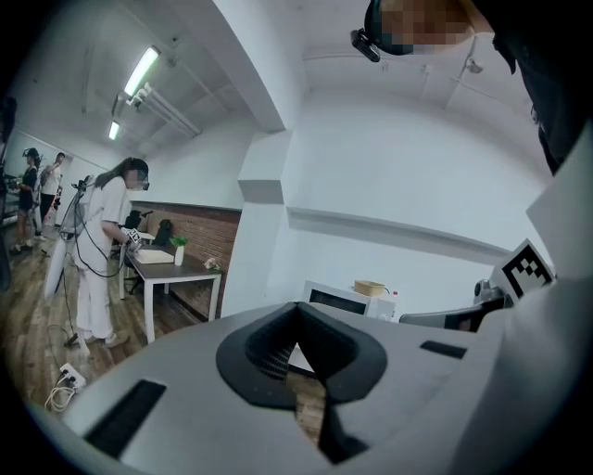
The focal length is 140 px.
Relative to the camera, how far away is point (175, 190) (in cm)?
180.2

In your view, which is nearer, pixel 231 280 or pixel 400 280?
pixel 400 280

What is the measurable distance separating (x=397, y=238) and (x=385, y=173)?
0.520 metres

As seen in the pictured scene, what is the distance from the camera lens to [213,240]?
1529mm

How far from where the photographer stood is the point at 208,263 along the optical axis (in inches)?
52.18

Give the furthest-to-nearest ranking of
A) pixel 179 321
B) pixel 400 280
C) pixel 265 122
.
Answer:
pixel 179 321, pixel 265 122, pixel 400 280

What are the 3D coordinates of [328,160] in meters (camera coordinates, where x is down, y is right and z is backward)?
(-0.636, 0.278, -1.075)

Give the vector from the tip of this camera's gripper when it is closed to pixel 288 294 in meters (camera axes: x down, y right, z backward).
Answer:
(0.453, -0.066, -1.032)

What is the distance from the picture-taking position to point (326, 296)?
63.2 centimetres

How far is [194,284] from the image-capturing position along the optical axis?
60.40 inches

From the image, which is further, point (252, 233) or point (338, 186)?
point (252, 233)

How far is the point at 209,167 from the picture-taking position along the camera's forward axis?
1593 millimetres

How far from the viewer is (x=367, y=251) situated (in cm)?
102.4

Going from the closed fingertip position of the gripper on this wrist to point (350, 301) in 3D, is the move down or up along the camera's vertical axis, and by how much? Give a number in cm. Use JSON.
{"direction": "down", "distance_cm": 24.4}

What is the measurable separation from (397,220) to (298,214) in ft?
2.619

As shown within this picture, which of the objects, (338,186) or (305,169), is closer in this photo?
(338,186)

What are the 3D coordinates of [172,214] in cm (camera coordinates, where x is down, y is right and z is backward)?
(-35.9, -211.1, -194.0)

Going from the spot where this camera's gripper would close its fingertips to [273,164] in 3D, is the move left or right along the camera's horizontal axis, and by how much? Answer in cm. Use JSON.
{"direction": "left", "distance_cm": 17.5}

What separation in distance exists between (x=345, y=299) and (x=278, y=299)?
73.6 centimetres

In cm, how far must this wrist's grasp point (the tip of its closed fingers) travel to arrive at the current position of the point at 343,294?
57.4

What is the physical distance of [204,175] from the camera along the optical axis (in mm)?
1598

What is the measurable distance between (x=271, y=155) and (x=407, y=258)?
1360mm

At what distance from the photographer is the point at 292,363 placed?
101.6cm

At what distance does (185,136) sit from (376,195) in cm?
364.8

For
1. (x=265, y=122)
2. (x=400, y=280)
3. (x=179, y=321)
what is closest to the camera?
(x=400, y=280)

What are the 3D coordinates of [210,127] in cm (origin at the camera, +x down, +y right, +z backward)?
(-189.1, -147.7, -185.6)

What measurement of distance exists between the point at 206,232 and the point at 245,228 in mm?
812
